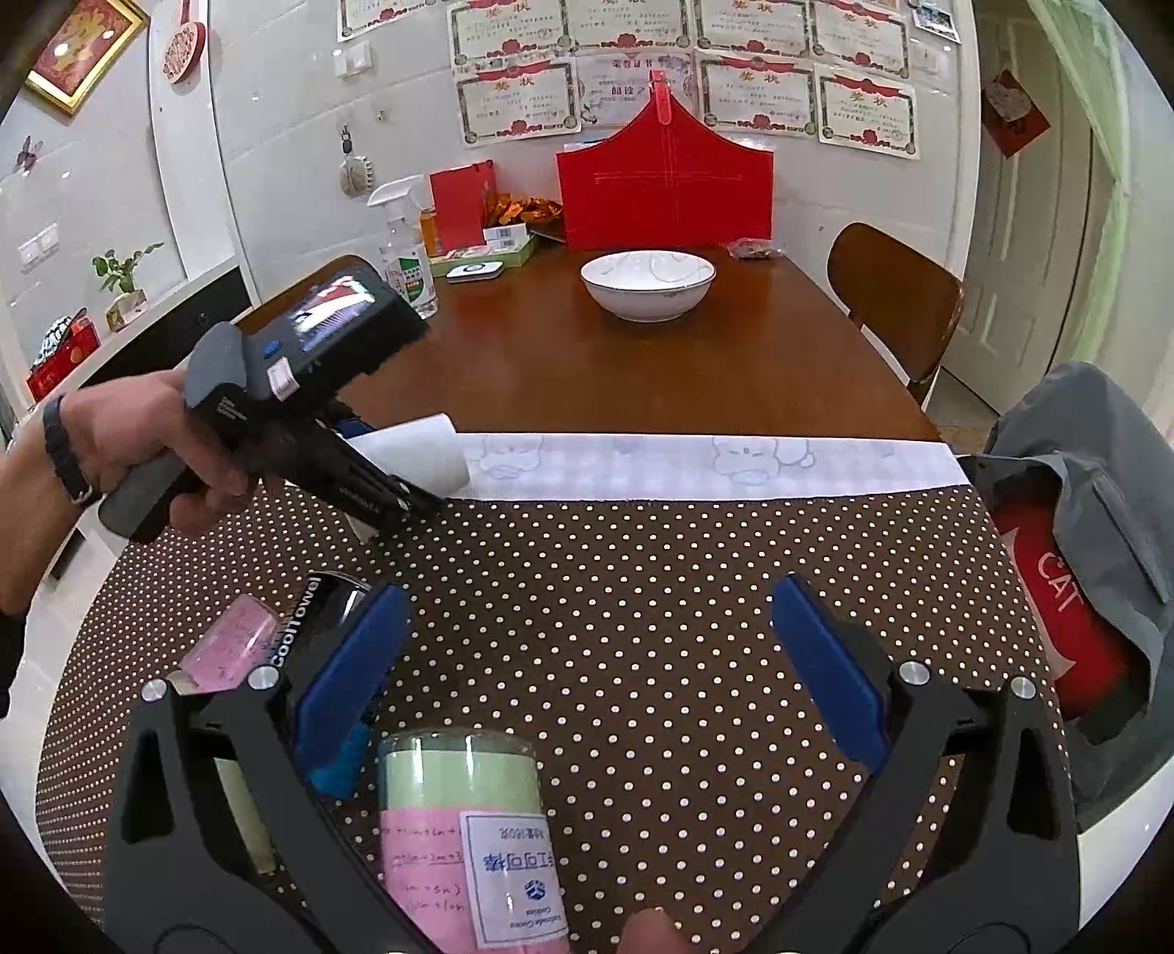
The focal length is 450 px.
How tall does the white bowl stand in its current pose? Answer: It's 5.2 cm tall.
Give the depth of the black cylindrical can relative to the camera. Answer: 18.7 cm or so.
